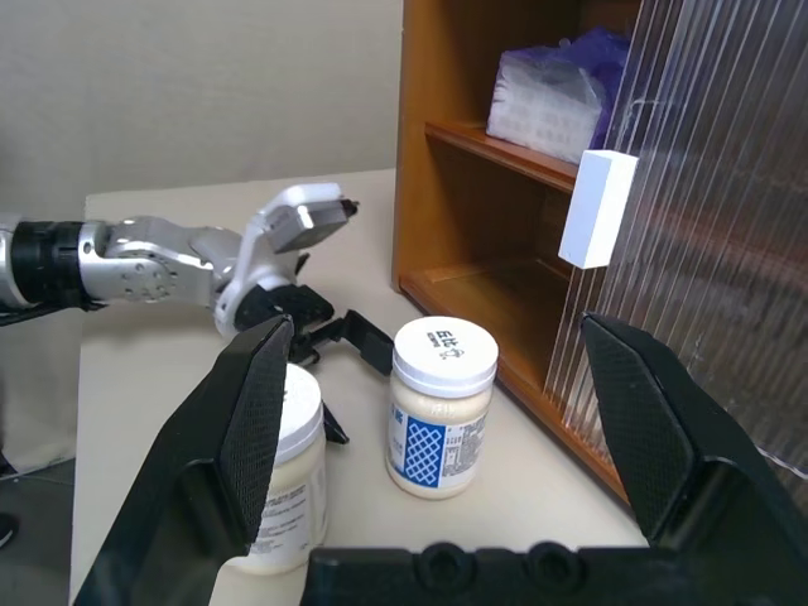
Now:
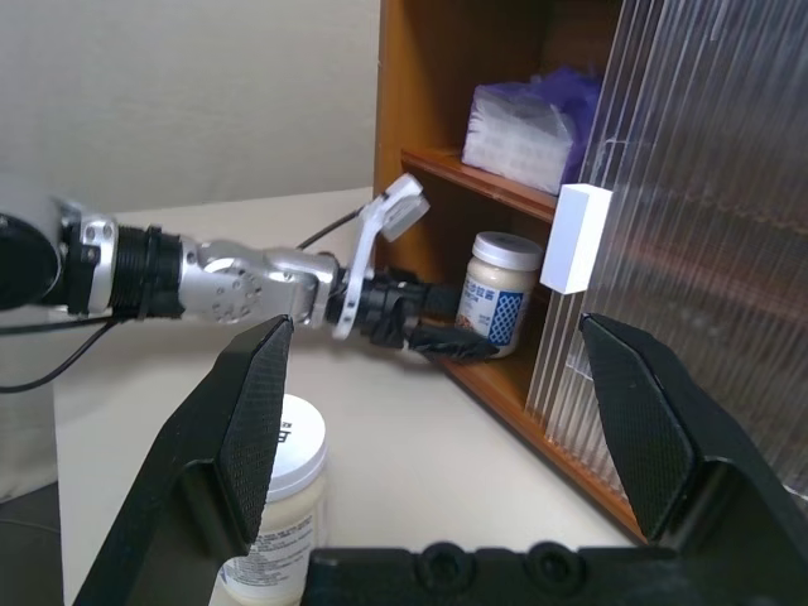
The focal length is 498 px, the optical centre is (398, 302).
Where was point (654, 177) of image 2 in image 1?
[684, 141]
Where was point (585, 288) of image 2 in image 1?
[607, 263]
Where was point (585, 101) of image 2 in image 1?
[618, 65]
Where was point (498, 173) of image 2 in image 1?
[523, 144]
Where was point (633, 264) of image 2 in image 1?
[658, 237]
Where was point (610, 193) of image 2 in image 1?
[635, 159]
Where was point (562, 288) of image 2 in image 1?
[581, 263]
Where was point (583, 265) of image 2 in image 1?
[605, 238]
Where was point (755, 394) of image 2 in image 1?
[788, 380]
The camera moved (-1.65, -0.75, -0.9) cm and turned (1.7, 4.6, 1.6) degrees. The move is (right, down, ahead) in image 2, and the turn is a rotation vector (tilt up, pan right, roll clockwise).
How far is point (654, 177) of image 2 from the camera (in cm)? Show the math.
In image 1: (684, 141)
Lens distortion: small
Without the rotation = (684, 141) rotated by (-1.7, -4.6, -1.6) degrees = (627, 156)
Shift in x = 627 - 654 = -27 px
Pixels from centre = 627 - 398 = 229 px
Depth = (focal length * move right - pixels from centre * move ahead) / shift = (498 * (-1.65) - 229 * (-0.9)) / (-27) = (-821.7 - (-206.1)) / (-27) = -615.6 / (-27) = 22.8 cm
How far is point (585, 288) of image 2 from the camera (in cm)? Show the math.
In image 1: (607, 263)
Lens distortion: small
Without the rotation = (607, 263) rotated by (-1.7, -4.6, -1.6) degrees = (560, 274)
Shift in x = 560 - 585 = -25 px
Pixels from centre = 560 - 398 = 162 px
Depth = (focal length * move right - pixels from centre * move ahead) / shift = (498 * (-1.65) - 162 * (-0.9)) / (-25) = (-821.7 - (-145.8)) / (-25) = -675.9 / (-25) = 27.0 cm
